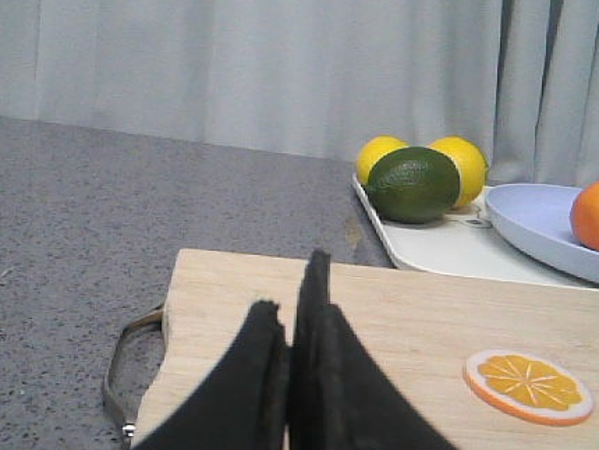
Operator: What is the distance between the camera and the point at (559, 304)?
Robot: Around 16.9 inches.
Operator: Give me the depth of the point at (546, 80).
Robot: It's roughly 31.1 inches from the lens.
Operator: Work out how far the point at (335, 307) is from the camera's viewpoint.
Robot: It's 4.6 inches away.
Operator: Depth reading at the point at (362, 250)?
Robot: Close to 20.3 inches.
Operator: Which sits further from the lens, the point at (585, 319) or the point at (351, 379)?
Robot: I think the point at (585, 319).
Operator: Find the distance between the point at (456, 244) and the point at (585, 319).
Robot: My estimate is 6.0 inches.
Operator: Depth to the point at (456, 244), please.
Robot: 21.8 inches from the camera.
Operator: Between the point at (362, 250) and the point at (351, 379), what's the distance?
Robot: Approximately 16.7 inches.
